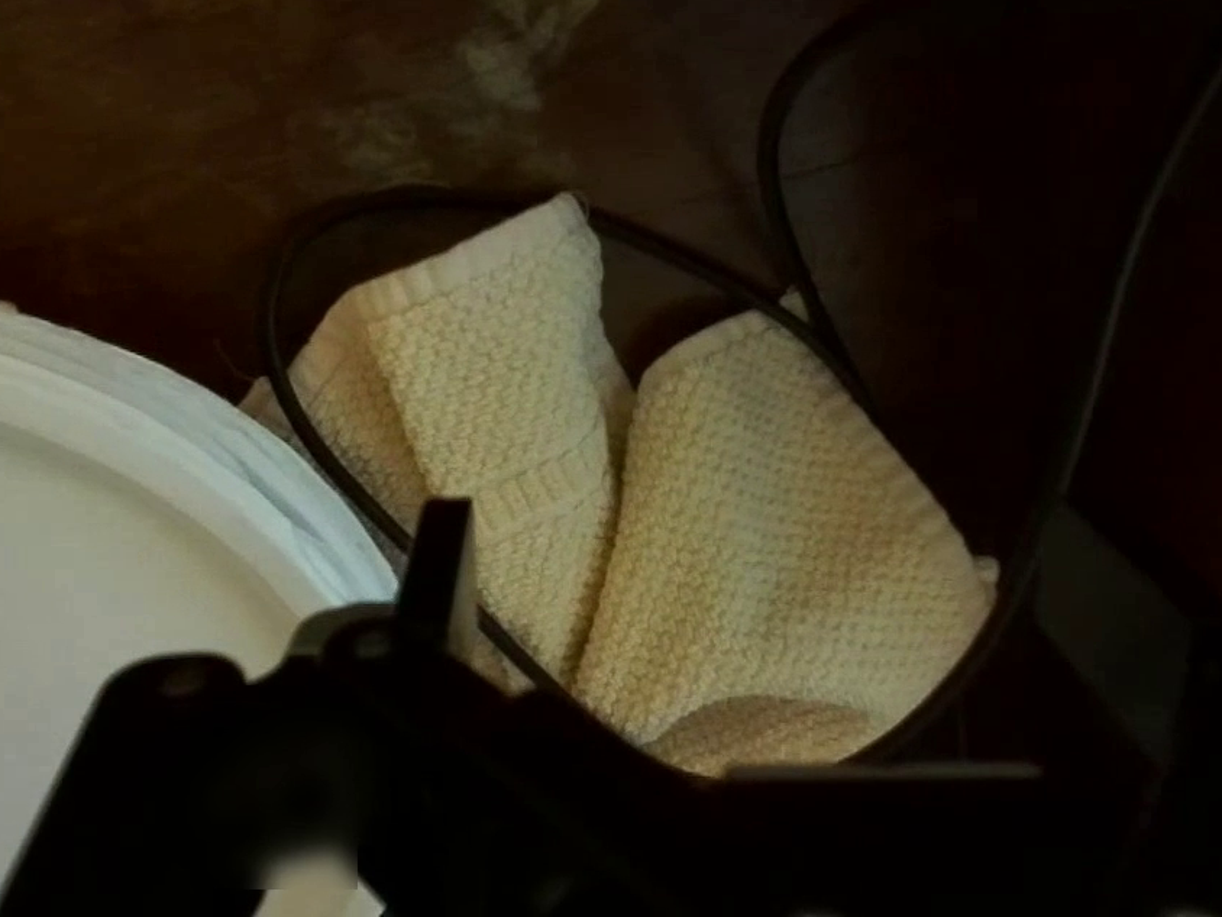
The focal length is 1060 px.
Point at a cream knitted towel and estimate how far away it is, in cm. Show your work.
Location: (730, 578)
Edge pixels: (429, 261), (891, 723)
Size in the image = √((891 − 429)² + (723 − 261)²) = 653 px
Real size ≈ 17.0 cm
Depth = focal length × real size ÷ size in the image = 1060 × 17.0 ÷ 653 = 27.6 cm
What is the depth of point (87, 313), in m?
0.27
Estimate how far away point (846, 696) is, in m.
0.28
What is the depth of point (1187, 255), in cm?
21.4
